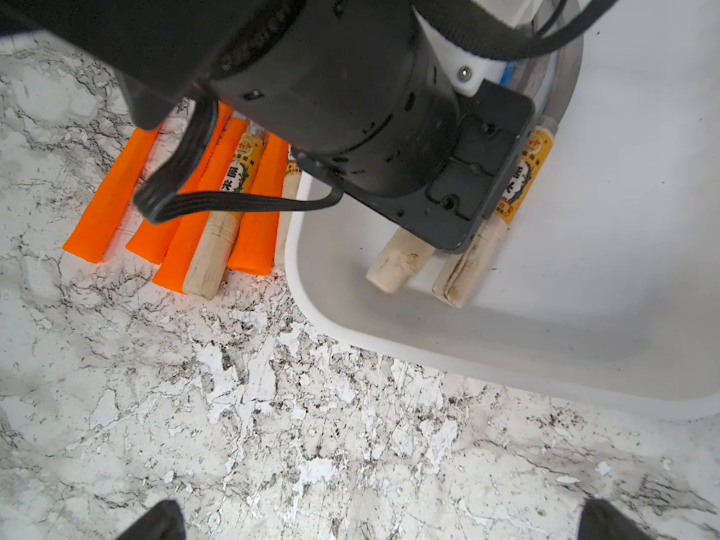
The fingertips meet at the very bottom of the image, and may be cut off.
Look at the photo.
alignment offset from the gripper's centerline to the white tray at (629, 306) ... 16.4cm right, 3.6cm down
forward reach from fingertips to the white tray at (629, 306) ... 16.9cm
